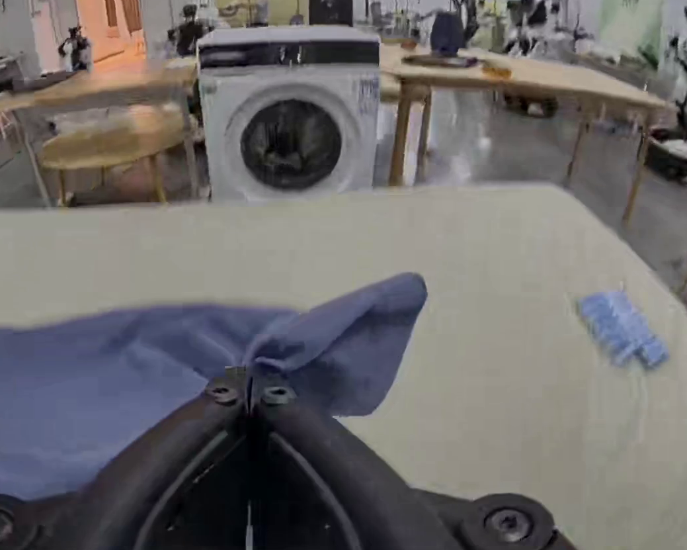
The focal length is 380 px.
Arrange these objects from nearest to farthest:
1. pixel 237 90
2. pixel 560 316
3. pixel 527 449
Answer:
pixel 527 449 < pixel 560 316 < pixel 237 90

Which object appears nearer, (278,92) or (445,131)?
(278,92)

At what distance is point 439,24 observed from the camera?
1506mm

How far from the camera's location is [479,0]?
489.3 cm

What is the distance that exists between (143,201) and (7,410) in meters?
1.658

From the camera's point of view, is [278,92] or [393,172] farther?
[393,172]

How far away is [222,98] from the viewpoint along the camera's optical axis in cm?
103.9

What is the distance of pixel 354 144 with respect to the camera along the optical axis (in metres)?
1.249

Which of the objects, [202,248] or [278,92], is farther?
[278,92]

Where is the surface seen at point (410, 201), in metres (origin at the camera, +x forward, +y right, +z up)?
(0.766, 0.142, 0.146)

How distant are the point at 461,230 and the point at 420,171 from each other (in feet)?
5.884

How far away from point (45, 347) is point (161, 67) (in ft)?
4.008

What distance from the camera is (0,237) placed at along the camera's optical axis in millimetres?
547

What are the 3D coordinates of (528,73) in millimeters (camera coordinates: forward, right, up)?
(1364, 848, 795)

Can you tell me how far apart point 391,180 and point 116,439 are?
1.322 meters

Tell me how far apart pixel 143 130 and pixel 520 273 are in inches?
62.45

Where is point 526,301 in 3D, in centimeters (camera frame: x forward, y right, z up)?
(55.6, 28.6, -4.9)

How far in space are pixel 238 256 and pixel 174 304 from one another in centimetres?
14.0

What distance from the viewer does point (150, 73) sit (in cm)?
107.3

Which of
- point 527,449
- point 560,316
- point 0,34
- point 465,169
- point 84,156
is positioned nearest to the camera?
point 527,449

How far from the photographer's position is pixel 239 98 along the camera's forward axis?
1.052 metres

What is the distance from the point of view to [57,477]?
0.208 m

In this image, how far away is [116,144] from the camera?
129.9 centimetres
